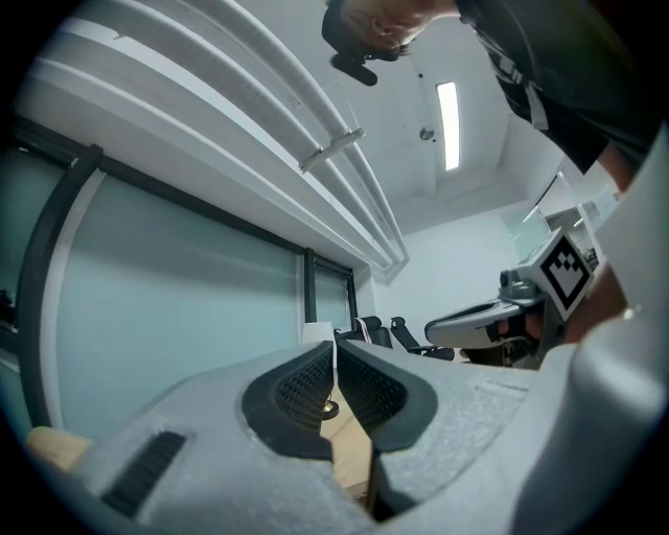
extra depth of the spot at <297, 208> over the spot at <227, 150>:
16.8 inches
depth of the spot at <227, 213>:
34.0 inches
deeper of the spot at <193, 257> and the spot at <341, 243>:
The spot at <341, 243>
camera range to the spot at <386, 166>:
92.0 inches
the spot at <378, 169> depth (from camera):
94.5 inches
